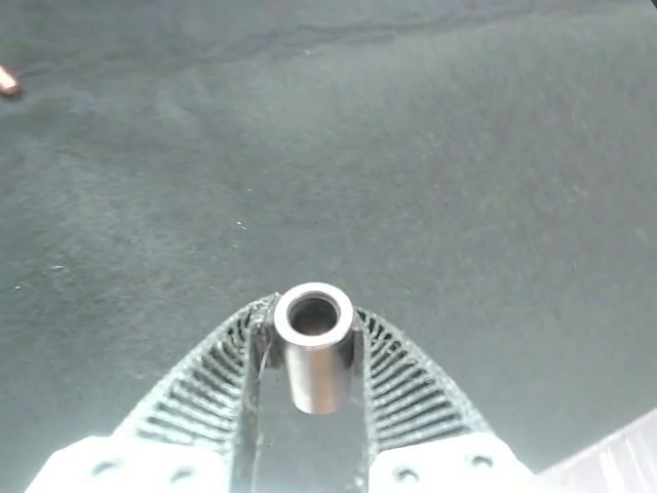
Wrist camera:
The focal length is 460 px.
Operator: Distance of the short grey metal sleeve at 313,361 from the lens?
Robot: 12 centimeters
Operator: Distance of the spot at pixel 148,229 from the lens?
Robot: 25 centimeters
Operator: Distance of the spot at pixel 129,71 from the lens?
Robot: 27 centimeters
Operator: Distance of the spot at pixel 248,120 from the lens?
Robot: 28 centimeters
